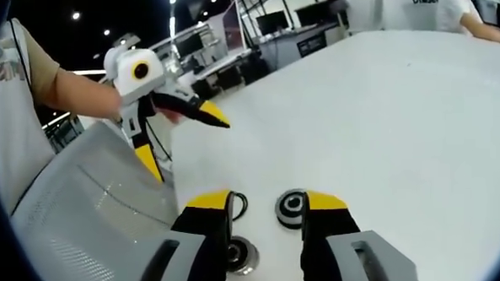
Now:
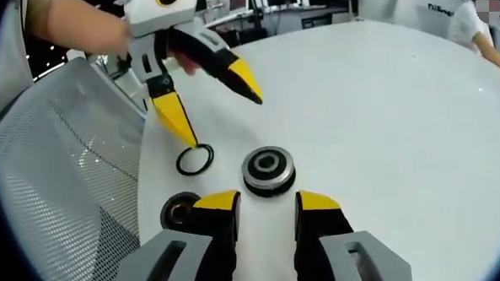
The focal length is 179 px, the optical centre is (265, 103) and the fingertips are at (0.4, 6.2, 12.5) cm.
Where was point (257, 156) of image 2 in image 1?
[286, 198]
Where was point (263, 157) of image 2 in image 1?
[291, 199]
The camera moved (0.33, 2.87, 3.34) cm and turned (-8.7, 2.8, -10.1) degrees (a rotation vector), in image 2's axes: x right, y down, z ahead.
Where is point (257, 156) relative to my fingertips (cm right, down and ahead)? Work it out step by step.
Same point in image 1: (286, 198)
Lens distortion: too large to triangulate
Depth by eye ≈ 14.5 cm
Right of the camera = (x - centre x) * depth / focal length = (257 - 265) * 14.5 / 179 = -0.6 cm
Down from the camera = (y - centre y) * depth / focal length = (156 - 103) * 14.5 / 179 = 4.3 cm
From the fingertips = (right, down, depth) - fingertips = (-0.6, 4.3, 14.5) - (0.4, 6.2, 12.5) = (-1.0, -1.9, 2.0) cm
Between the fingers? no
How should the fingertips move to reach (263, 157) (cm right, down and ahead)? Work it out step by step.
Same point in image 1: (291, 199)
Lens distortion: too large to triangulate
Depth by eye ≈ 14.1 cm
Right of the camera ≈ -0.1 cm
Down from the camera ≈ 4.4 cm
From the fingertips = (right, down, depth) - fingertips = (-0.1, 4.4, 14.1) - (0.4, 6.2, 12.5) = (-0.5, -1.8, 1.6) cm
Between the fingers? no
